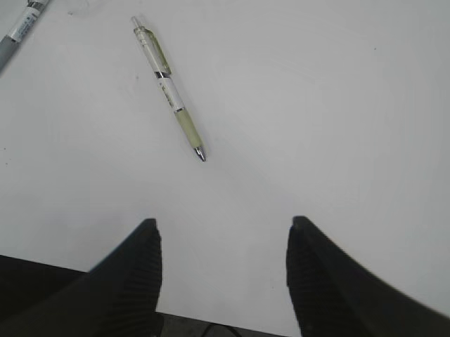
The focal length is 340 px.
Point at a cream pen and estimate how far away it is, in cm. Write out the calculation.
Position in the image: (169, 87)
Edges: (138, 21), (203, 161)
Span in pixels = √((203 - 138)² + (161 - 21)²) = 154 px
Actual span ≈ 14.5 cm
Depth = focal length · actual span / span in pixels = 340 · 14.5 / 154 = 32.0 cm
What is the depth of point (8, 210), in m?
0.324
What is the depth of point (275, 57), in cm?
34.4
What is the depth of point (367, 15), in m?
0.353
